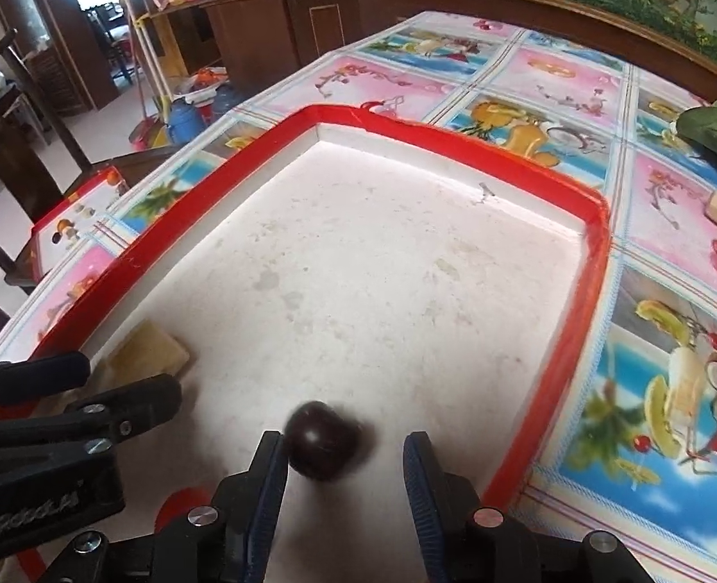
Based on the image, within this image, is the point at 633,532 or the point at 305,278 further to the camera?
the point at 305,278

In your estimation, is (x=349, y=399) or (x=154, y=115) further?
(x=154, y=115)

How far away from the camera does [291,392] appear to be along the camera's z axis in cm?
15.3

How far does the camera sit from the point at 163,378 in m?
0.134

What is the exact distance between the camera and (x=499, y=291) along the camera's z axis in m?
0.174

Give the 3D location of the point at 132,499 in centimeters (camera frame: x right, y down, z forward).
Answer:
(-9.4, 8.4, 12.7)

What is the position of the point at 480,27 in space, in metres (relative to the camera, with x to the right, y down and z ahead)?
(0.157, -0.343, 0.406)

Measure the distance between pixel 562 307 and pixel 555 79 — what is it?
29.8 cm

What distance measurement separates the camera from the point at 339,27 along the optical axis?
1151 mm

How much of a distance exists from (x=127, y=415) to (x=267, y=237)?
0.408 ft

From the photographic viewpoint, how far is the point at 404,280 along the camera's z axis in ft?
0.598

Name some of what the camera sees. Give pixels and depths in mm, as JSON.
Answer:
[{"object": "table", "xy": [549, 73], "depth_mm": 333}, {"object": "small dark round fruit", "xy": [320, 440], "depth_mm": 118}]

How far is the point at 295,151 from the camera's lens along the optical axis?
0.829ft

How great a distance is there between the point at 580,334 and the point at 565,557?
85 mm

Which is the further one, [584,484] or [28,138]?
[28,138]

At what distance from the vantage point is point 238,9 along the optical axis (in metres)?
1.121

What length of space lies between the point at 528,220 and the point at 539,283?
0.145 feet

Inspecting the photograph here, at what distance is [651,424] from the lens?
0.130 meters
